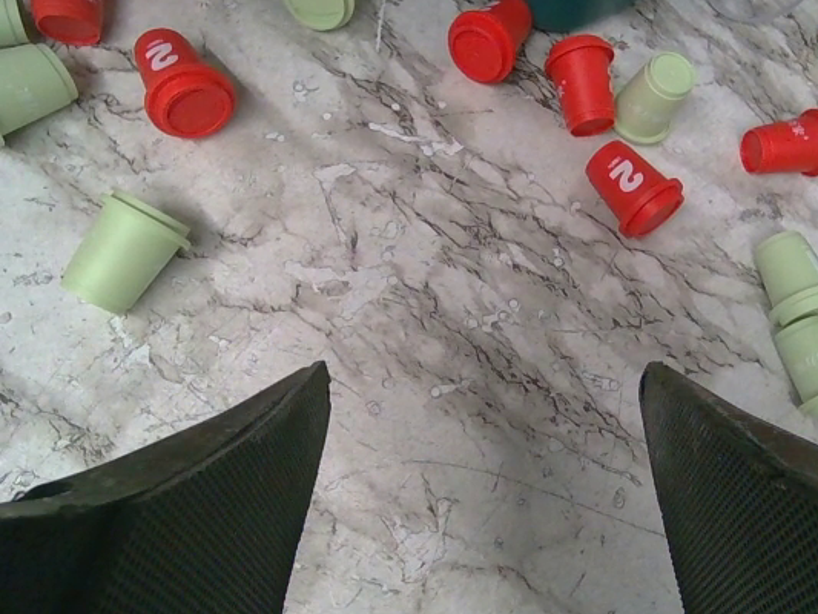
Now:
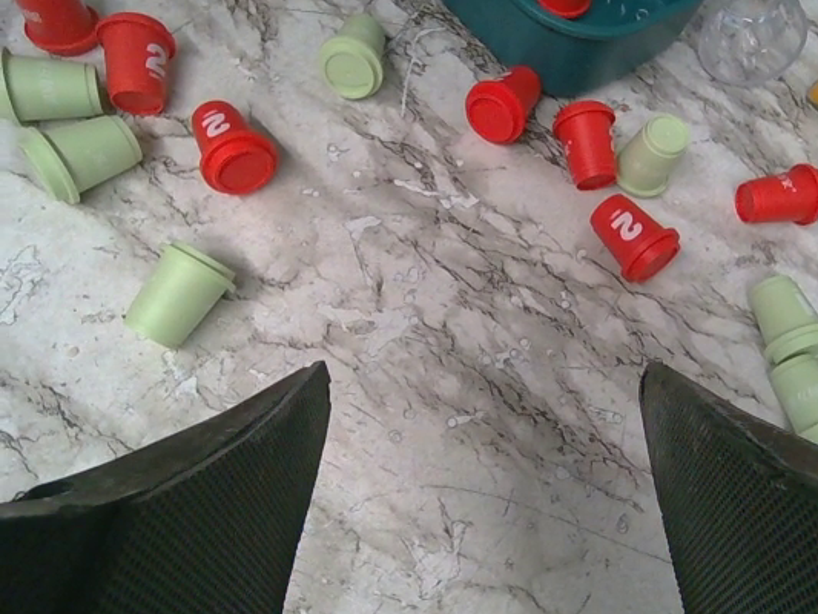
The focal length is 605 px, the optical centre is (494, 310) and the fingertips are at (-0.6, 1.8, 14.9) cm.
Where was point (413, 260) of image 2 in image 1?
[391, 213]
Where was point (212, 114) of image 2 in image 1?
[157, 44]
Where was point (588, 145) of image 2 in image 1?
[584, 85]
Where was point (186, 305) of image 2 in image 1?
[135, 265]
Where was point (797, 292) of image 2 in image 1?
[807, 249]
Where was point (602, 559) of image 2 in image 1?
[597, 536]
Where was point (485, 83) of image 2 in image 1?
[471, 13]
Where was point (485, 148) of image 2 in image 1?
[470, 88]
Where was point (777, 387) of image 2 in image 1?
[782, 351]
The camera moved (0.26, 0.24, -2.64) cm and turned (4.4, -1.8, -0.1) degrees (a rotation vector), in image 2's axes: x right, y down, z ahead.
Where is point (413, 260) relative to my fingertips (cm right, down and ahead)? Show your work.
In image 1: (391, 213)
Lens distortion: small
Without the rotation = (391, 213) rotated by (-4.4, 1.8, 0.1) degrees = (411, 260)
Shift in x = 411 - 413 = -2 px, too small to triangulate
Depth ≈ 31.4 cm
Right of the camera = (x - centre x) × depth / focal length = (413 - 494) × 31.4 / 605 = -4.2 cm
Down from the camera = (y - centre y) × depth / focal length = (260 - 310) × 31.4 / 605 = -2.6 cm
From the fingertips = (right, down, depth) - fingertips = (-4.2, -2.6, 31.4) - (-0.6, 1.8, 14.9) = (-3.6, -4.4, 16.5) cm
Would closing now pinch that exact spot? no
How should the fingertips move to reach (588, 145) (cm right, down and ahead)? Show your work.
In image 1: (584, 85)
Lens distortion: small
Without the rotation = (584, 85) rotated by (-4.4, 1.8, 0.1) degrees = (601, 136)
Shift in x = 601 - 588 = 13 px
Pixels from centre = 601 - 494 = 107 px
Depth = (focal length × move right - pixels from centre × move ahead) / shift = (605 × 0.26 - 107 × (-2.64)) / 13 = (157.3 - (-282.48)) / 13 = 439.78 / 13 = 33.8 cm
Right of the camera = (x - centre x) × depth / focal length = (588 - 494) × 33.8 / 605 = 5.3 cm
Down from the camera = (y - centre y) × depth / focal length = (145 - 310) × 33.8 / 605 = -9.2 cm
From the fingertips = (right, down, depth) - fingertips = (5.3, -9.2, 33.8) - (-0.6, 1.8, 14.9) = (5.9, -11.0, 18.9) cm
Would closing now pinch that exact spot? no
